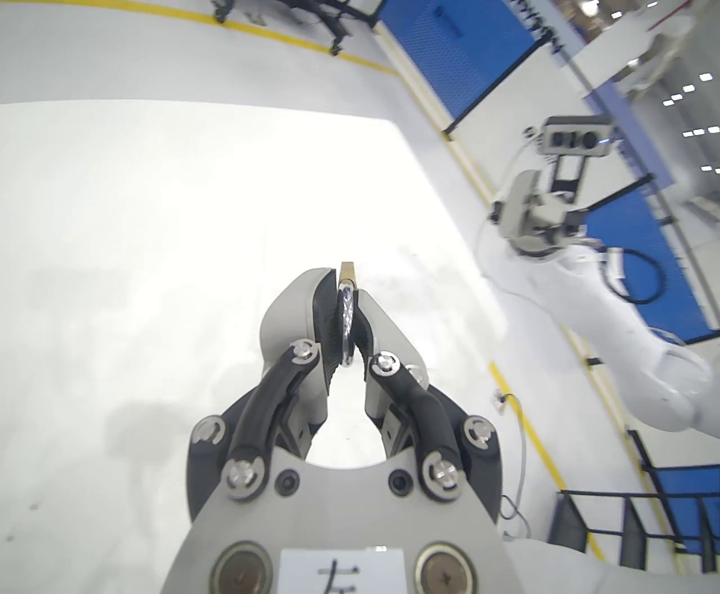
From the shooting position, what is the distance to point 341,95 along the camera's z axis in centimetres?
186.6

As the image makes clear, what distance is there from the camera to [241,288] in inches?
11.72

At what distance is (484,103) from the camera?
2456mm

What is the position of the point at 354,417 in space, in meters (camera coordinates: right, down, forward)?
(0.006, 0.147, 0.327)

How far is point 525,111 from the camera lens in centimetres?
228.5

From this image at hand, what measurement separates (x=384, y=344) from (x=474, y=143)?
327.1 centimetres

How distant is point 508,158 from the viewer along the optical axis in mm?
2537

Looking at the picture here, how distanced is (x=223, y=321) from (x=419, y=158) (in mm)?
2366

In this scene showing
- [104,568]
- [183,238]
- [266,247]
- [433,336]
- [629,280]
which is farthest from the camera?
[629,280]

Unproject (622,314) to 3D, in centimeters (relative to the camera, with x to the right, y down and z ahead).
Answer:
(35.2, 2.3, 32.6)

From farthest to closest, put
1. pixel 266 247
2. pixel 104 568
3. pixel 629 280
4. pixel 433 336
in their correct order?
pixel 629 280 → pixel 433 336 → pixel 266 247 → pixel 104 568

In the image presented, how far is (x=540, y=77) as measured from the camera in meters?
2.10

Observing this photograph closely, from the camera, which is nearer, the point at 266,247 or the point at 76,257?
the point at 76,257

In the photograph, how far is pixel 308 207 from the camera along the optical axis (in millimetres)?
395

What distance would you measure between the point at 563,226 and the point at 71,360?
44.0 centimetres

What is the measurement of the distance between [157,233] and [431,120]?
124.87 inches

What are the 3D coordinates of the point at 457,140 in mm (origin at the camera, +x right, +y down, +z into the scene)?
(1129, -1640, 2760)

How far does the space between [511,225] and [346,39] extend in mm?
3019

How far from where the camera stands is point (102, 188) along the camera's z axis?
248mm

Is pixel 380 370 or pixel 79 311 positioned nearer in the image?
pixel 380 370

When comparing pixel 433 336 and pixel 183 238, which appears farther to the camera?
pixel 433 336

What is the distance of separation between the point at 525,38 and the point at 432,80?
0.85 m

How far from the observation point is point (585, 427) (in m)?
2.31
